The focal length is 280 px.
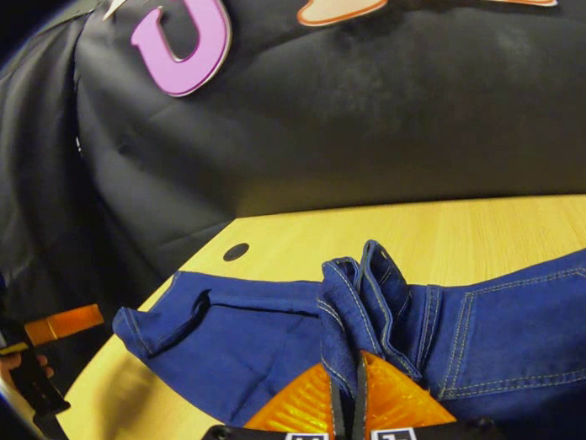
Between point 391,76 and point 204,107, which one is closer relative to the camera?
point 391,76

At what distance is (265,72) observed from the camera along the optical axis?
1.285 feet

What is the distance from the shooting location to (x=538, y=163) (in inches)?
11.22

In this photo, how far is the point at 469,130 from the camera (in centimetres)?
31.6

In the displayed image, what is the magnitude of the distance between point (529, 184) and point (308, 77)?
16.09 inches

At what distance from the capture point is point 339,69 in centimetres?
34.7

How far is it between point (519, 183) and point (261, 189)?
48.7 cm

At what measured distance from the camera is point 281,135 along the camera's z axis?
45.4cm

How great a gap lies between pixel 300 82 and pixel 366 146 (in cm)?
16.2

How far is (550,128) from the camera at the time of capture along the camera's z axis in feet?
0.797

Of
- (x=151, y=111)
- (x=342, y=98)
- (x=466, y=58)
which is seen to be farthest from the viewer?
(x=151, y=111)

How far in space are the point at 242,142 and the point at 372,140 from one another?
0.790 ft

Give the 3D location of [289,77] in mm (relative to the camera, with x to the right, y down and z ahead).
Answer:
(-18, -260, 386)

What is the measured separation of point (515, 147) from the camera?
29.4 centimetres

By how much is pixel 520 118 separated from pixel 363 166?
276 mm

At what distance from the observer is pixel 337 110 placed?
38.8cm

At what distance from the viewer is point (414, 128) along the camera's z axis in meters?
0.354

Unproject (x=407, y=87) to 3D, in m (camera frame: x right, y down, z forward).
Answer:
(0.153, -0.223, 0.323)

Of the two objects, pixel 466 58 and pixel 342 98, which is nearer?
pixel 466 58

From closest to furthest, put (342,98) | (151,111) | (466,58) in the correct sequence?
(466,58) < (342,98) < (151,111)

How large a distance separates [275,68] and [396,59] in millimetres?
190

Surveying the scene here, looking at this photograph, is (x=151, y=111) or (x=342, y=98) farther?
(x=151, y=111)

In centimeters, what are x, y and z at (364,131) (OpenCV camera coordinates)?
(10.5, -15.9, 39.2)
